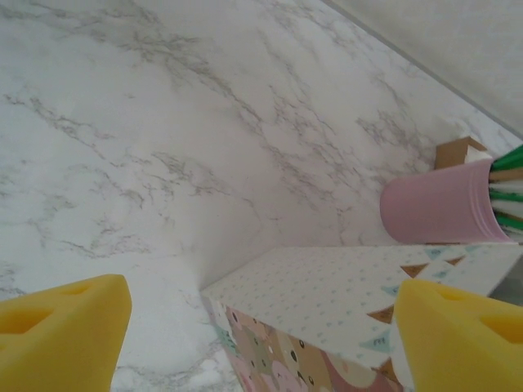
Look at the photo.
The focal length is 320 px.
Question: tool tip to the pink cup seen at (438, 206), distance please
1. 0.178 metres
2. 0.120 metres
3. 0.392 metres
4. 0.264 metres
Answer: 3

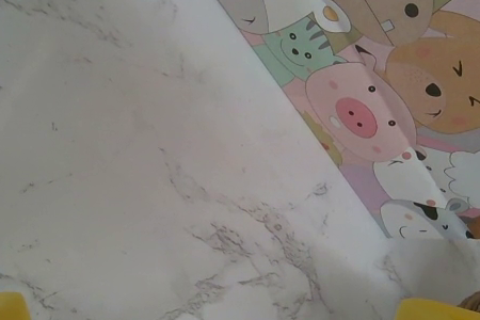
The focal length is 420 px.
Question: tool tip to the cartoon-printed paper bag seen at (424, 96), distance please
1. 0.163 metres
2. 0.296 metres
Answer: 1

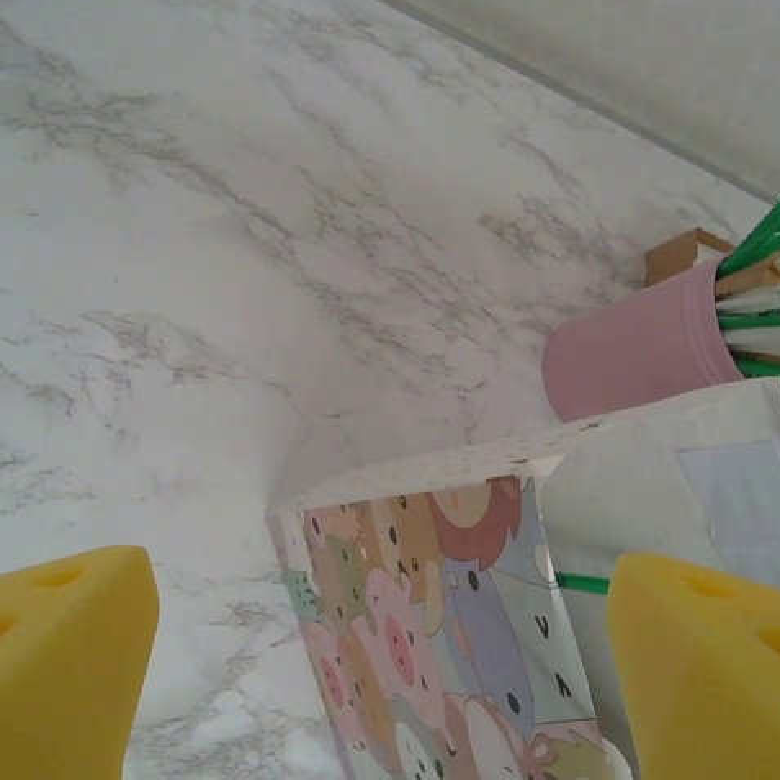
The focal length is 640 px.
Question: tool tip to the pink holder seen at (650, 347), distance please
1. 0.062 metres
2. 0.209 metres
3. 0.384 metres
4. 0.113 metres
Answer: 3

